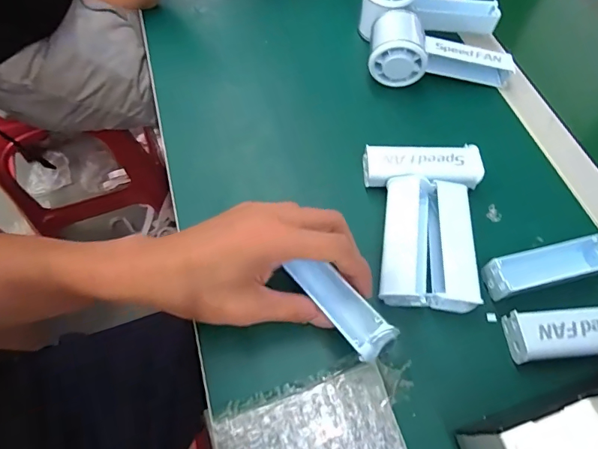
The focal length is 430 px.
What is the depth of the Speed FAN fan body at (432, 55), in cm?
44.1
